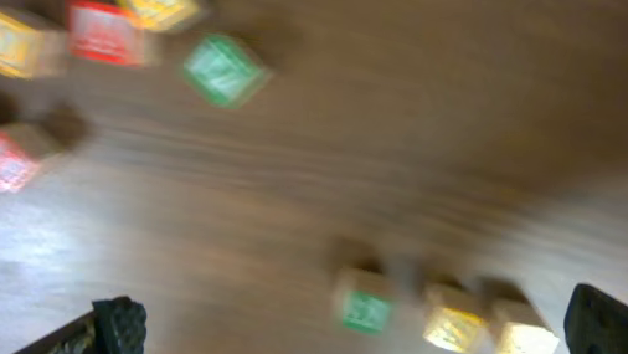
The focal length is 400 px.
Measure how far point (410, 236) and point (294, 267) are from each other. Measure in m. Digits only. 0.088
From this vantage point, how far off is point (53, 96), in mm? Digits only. 277
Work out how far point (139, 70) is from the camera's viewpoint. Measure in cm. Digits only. 26.7
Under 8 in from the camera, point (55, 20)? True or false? False
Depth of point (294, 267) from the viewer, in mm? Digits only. 302
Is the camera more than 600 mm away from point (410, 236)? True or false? False
